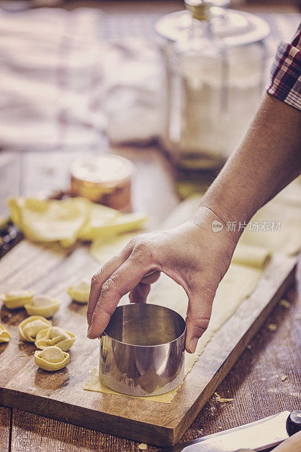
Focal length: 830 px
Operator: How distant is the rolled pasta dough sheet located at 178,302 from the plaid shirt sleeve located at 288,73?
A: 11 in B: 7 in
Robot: A
